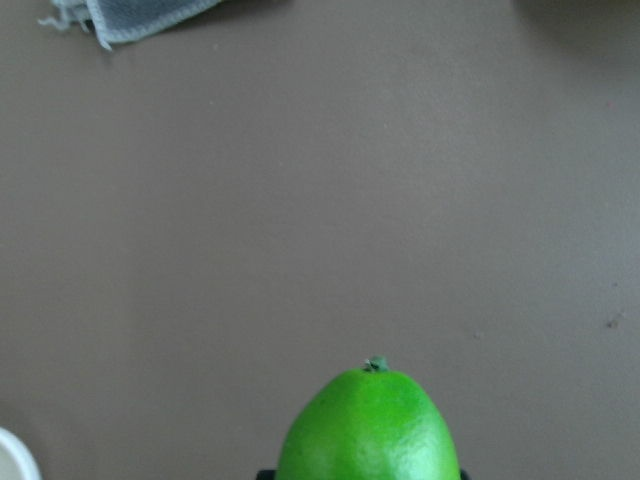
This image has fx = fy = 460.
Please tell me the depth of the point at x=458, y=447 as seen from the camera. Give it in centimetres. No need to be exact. 19
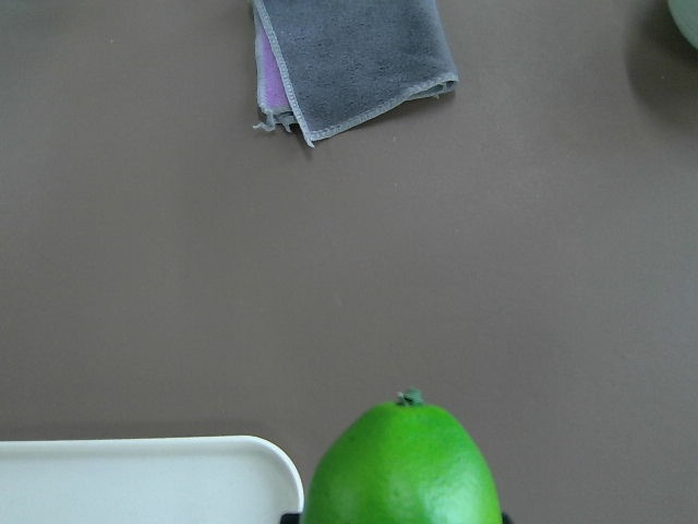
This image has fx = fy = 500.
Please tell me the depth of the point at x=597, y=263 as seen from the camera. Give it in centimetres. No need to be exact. 29
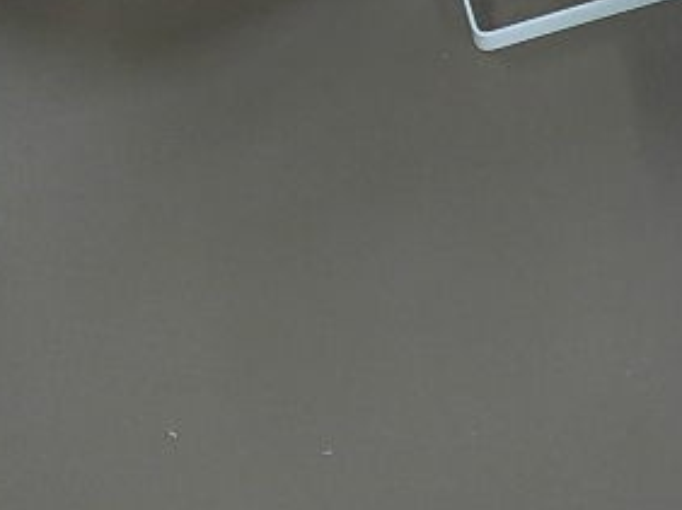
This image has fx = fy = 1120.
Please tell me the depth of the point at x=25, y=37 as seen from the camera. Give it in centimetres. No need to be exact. 47
